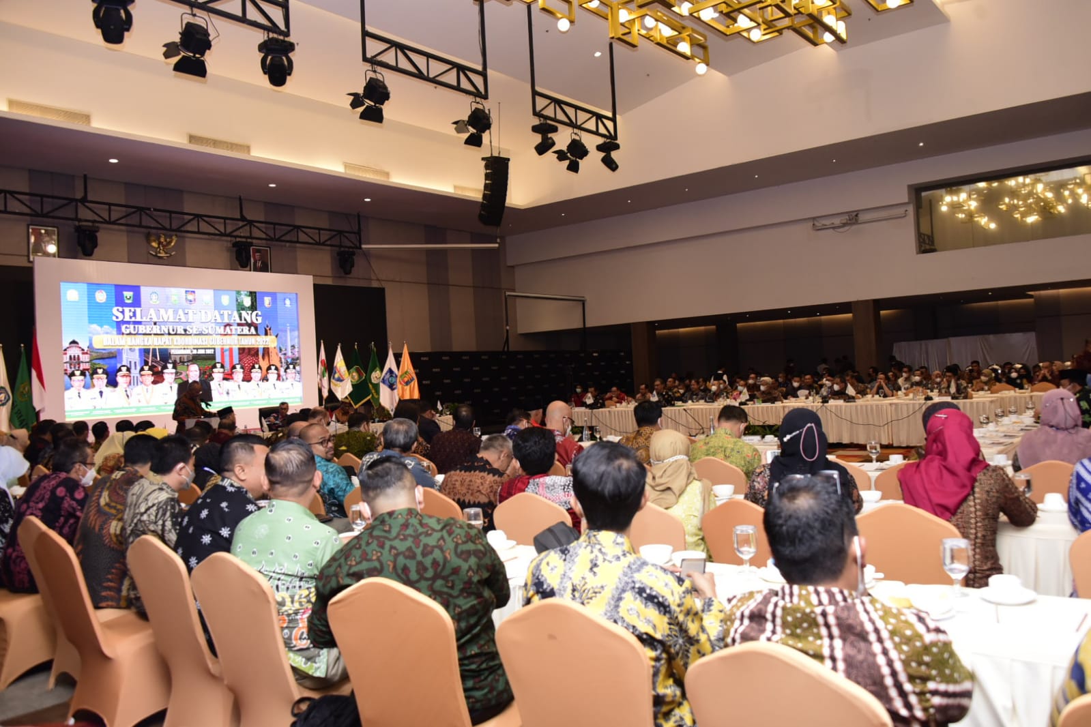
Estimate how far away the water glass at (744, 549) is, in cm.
252.9
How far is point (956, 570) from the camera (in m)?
2.271
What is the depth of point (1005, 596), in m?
2.240
